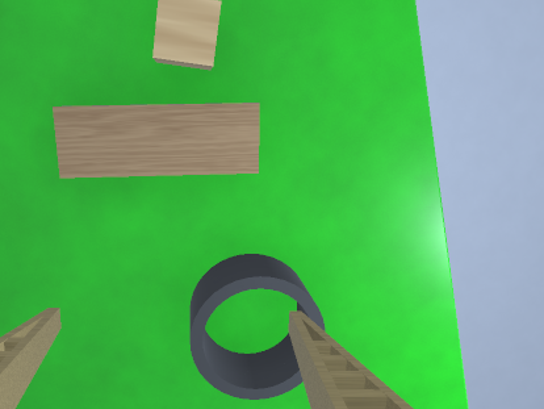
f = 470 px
<question>What's the spatial distance between the surface at (166, 363) and the block at (157, 140)?
1. 60.2 cm
2. 33.3 cm
3. 18.4 cm
4. 10.2 cm</question>
<answer>3</answer>
<question>Tell me the distance from the camera to the block at (157, 140).
1. 14.5 cm
2. 28.4 cm</question>
<answer>2</answer>
<question>Tell me the distance from the viewpoint to the surface at (444, 11).
1. 126.0 cm
2. 70.4 cm
3. 39.3 cm
4. 22.0 cm</question>
<answer>1</answer>
<question>Need depth of the surface at (235, 228) from the camera.
1. 34.6 cm
2. 72.7 cm
3. 16.5 cm
4. 152.6 cm</question>
<answer>1</answer>
<question>Depth estimate for the surface at (50, 408), please.
1. 11.8 cm
2. 35.1 cm
3. 20.3 cm</question>
<answer>2</answer>
<question>From this vantage point, how far off is the surface at (74, 253)?
1. 32.8 cm
2. 48.2 cm
3. 22.4 cm
4. 70.6 cm</question>
<answer>1</answer>
<question>Give the depth of the surface at (166, 363) relative to the camera.
1. 36.0 cm
2. 18.2 cm
3. 25.6 cm</question>
<answer>1</answer>
<question>Quick one: depth of the surface at (239, 289)?
1. 62.9 cm
2. 30.6 cm</question>
<answer>2</answer>
